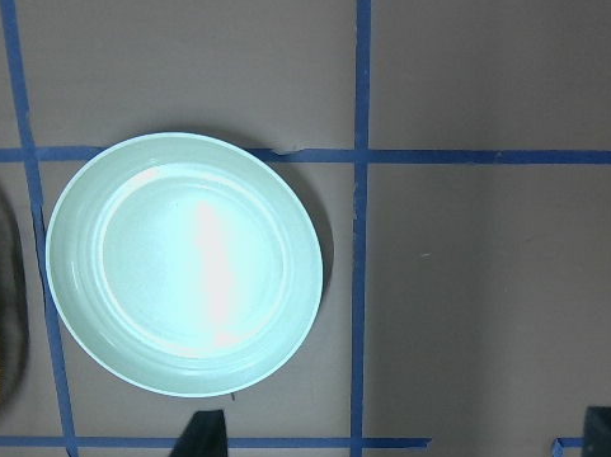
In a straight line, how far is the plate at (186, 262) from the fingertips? About 325 millimetres.
